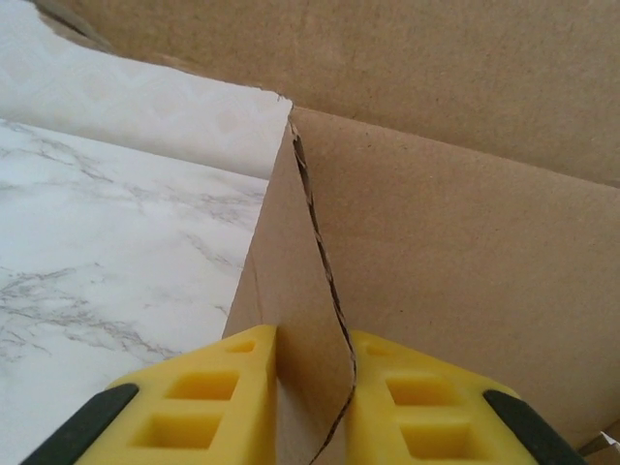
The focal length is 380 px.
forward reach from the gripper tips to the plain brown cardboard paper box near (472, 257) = 50 mm
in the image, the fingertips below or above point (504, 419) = above
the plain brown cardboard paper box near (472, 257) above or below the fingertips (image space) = above
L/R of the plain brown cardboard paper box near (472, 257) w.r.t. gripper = right
